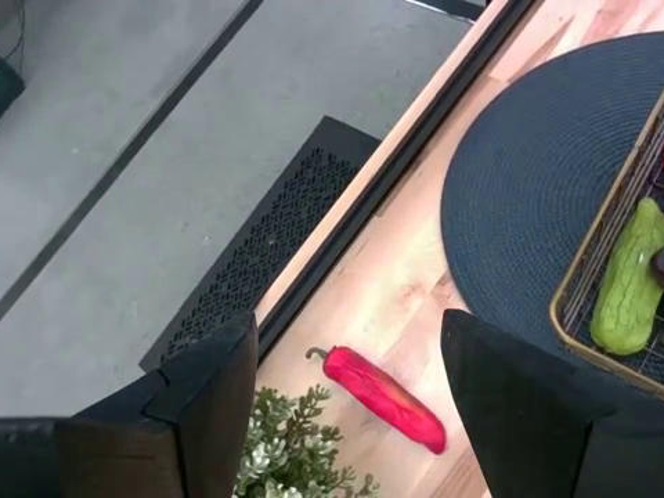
The depth of the red pepper seen at x=383, y=399 is 0.38 metres.
Between the surface at x=410, y=378 and the surface at x=257, y=25, the more distant from the lens is the surface at x=257, y=25.
From where the picture was taken, the surface at x=40, y=357 is about 1.58 metres away.
The surface at x=374, y=60 sits 1.63 metres from the camera.
